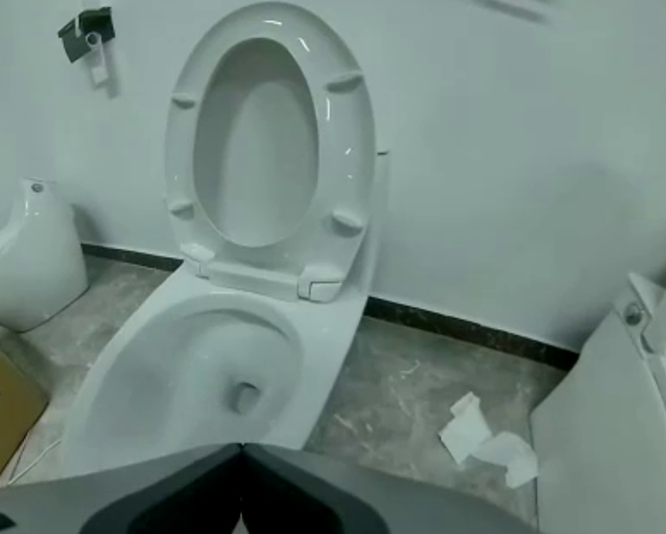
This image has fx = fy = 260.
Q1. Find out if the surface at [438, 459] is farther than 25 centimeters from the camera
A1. yep

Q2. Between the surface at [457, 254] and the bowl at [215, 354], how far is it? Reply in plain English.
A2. 69 centimeters

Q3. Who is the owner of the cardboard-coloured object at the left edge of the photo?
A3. The photo does not make it possible to tell who owns it.

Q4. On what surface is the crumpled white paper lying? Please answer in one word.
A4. Floor

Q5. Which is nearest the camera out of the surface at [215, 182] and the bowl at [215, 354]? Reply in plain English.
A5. Should be the surface at [215, 182].

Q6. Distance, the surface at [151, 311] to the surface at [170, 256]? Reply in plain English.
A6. I'd say 76 centimeters.

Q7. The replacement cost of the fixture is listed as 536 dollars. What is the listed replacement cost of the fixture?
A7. The listed replacement cost is 536 dollars.

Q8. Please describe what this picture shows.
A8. The picture shows a white toilet with its seat raised against a pale wall, with other white fixtures on either side, crumpled white paper on a grey floor, and a dark gripper at the bottom edge.

